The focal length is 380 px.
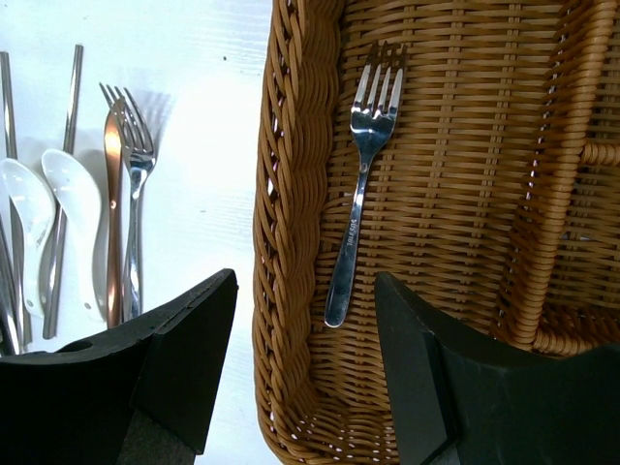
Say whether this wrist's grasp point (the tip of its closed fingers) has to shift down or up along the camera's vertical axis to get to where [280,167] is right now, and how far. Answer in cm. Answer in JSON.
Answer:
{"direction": "up", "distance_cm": 4.8}

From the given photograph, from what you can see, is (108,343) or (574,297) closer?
(108,343)

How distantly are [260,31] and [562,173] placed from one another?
178mm

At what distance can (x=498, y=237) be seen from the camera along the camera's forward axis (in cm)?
21.0

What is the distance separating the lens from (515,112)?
7.67 inches

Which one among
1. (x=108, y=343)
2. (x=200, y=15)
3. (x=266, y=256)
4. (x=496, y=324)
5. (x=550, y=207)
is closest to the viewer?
(x=108, y=343)

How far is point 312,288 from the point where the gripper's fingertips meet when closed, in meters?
0.086

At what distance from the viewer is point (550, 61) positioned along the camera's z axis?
183 millimetres

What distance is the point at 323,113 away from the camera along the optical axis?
200 millimetres

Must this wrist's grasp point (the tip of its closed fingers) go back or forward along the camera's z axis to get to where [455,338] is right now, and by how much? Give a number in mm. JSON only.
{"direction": "back", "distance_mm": 68}

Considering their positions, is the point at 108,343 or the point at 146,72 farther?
the point at 146,72

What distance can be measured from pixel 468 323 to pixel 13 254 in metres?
0.348

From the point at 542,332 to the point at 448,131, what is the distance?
0.110m

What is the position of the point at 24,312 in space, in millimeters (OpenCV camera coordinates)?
(-248, 70, 317)

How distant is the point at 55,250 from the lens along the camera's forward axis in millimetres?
292

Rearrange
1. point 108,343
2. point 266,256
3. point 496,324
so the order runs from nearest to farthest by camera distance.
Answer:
point 108,343, point 266,256, point 496,324

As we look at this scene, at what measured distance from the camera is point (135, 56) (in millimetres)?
246

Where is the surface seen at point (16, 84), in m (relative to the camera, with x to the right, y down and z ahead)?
(-0.218, -0.105, 0.271)

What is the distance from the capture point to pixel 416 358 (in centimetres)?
8.5

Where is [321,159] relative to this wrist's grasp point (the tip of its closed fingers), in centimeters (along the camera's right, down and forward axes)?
(0.7, -5.8, 6.0)

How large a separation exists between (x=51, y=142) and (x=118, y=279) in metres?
0.111

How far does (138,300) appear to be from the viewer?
286 mm

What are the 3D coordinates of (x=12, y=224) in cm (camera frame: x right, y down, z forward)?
(-24.4, -0.4, 30.0)

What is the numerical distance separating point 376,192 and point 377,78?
61mm

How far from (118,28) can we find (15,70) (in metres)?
0.092

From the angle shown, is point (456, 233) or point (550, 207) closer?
point (550, 207)

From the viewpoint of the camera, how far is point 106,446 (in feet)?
0.213
